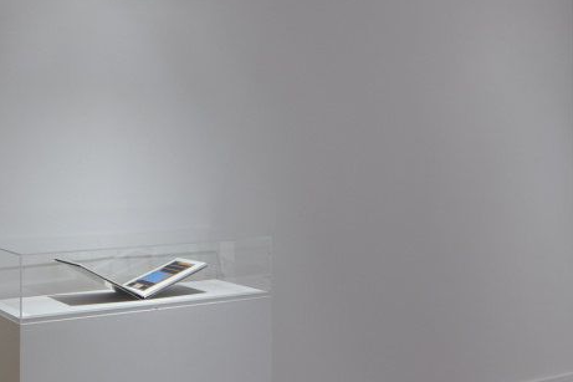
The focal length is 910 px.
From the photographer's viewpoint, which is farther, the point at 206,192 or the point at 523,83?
the point at 523,83

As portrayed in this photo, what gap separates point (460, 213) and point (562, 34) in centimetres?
131

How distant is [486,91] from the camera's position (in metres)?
5.12

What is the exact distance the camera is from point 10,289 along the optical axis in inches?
135

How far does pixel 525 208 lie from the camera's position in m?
5.28

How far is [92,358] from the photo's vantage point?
10.5 feet

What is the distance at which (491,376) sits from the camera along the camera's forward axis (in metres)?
5.12

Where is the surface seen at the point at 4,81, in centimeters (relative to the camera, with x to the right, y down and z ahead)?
(-110, -42, 357)

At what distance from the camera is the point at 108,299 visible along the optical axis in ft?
11.5

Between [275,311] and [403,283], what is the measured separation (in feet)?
2.71

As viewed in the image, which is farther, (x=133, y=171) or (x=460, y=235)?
(x=460, y=235)

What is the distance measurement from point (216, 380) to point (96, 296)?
1.90 ft

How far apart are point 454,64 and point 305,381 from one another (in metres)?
1.88

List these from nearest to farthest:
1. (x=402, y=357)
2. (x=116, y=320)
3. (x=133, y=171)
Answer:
(x=116, y=320) < (x=133, y=171) < (x=402, y=357)

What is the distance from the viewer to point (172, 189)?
4.00m

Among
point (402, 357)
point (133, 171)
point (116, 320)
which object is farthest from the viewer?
point (402, 357)

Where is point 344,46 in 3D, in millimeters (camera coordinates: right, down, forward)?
(283, -697, 4554)

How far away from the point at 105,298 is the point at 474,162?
93.7 inches

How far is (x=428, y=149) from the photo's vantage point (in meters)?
4.88

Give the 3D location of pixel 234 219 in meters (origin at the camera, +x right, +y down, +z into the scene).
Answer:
(-0.24, 0.13, 4.18)

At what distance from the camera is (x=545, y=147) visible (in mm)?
5383

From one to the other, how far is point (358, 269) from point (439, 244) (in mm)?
559
